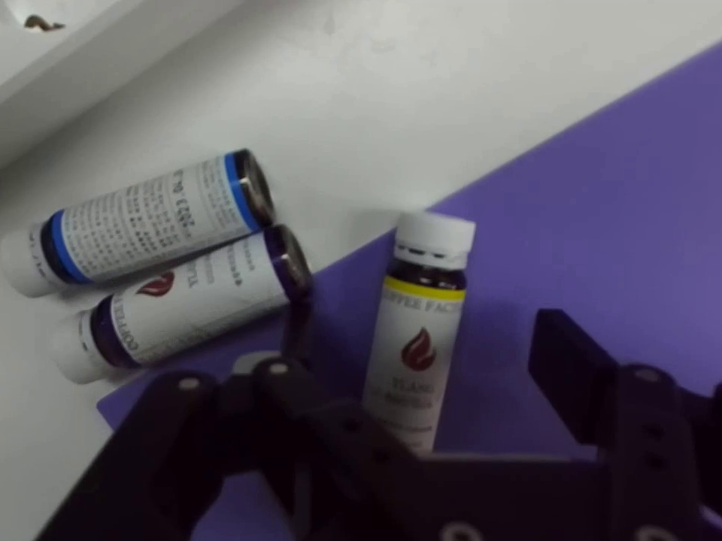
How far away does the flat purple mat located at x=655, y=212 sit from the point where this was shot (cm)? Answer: 17.4
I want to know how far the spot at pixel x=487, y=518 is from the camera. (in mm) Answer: 78
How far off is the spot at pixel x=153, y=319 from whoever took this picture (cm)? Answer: 15.6
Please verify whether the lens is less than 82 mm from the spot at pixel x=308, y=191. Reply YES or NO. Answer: NO
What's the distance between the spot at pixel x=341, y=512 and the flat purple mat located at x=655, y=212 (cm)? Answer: 13.9
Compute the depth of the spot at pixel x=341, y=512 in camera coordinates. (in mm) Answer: 85
